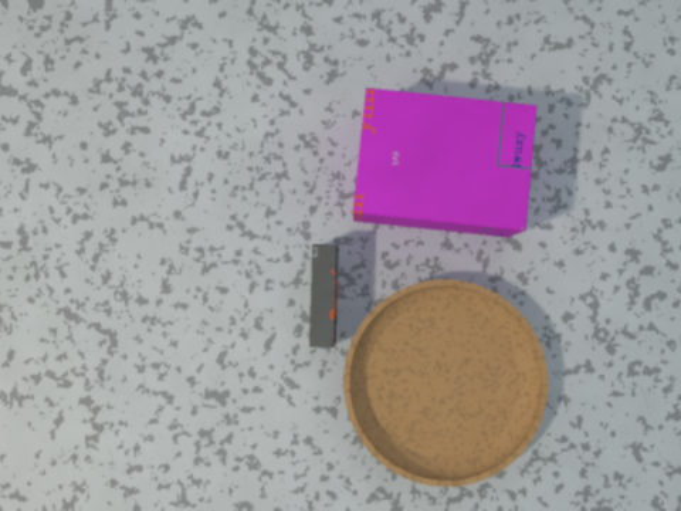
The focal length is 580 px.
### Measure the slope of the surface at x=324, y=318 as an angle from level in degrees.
0 deg.

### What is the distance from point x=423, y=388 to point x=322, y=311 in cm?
9.2 cm.

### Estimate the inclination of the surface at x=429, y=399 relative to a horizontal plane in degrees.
0 deg.

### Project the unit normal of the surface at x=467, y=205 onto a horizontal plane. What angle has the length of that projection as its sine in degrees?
0 deg.

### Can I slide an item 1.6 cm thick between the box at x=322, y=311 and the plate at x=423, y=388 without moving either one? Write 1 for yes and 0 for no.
0

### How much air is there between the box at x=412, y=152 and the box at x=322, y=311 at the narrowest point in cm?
2.2 cm.

